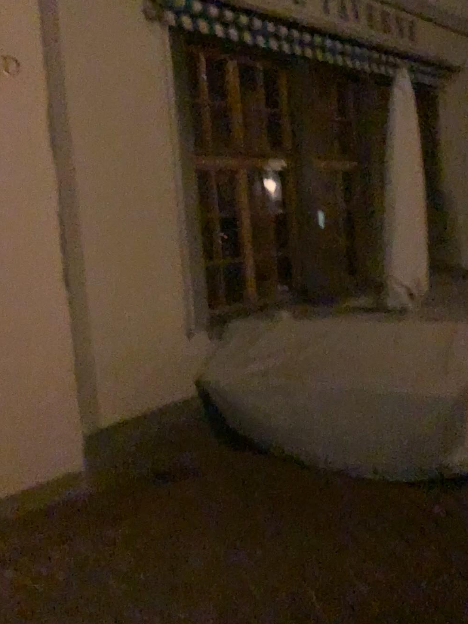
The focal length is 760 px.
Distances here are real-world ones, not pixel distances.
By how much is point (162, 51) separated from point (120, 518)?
291 cm

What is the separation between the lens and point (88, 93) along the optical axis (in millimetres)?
4421

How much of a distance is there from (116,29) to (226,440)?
270 cm

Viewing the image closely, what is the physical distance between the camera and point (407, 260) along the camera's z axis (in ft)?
15.2

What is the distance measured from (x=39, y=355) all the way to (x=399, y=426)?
2.01 m

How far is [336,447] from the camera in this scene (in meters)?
4.46

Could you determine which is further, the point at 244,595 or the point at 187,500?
the point at 187,500

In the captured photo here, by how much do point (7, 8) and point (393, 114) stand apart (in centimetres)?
232

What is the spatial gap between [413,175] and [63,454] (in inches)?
105

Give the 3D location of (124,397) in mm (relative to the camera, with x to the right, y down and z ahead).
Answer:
(-665, 518, 4681)

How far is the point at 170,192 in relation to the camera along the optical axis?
4.96 metres

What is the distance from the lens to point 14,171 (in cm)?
408

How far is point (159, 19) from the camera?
4867 mm

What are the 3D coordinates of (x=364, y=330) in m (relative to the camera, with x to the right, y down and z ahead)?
(0.79, 0.11, 4.56)

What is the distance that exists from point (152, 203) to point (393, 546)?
99.0 inches

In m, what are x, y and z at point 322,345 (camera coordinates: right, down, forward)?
(0.55, 0.20, 4.72)

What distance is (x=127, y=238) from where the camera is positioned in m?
4.68

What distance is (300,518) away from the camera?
3.99 metres

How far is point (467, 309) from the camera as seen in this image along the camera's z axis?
476 centimetres
